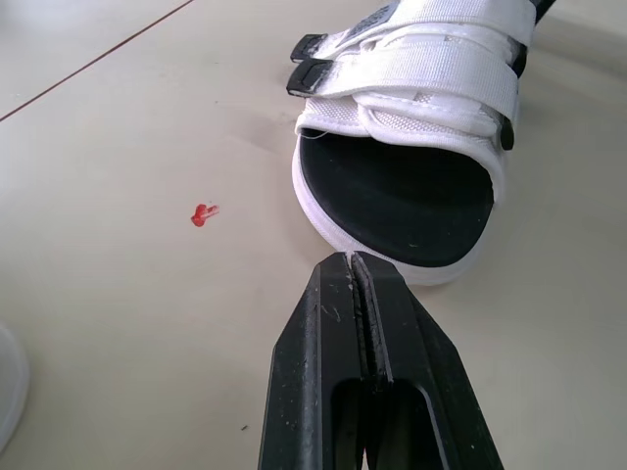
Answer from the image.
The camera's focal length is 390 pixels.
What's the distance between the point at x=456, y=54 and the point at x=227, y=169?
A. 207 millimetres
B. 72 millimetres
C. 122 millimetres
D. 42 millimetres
C
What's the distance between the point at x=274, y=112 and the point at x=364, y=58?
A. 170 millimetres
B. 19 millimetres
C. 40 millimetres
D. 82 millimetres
D
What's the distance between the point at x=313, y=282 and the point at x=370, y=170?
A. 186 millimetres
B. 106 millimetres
B
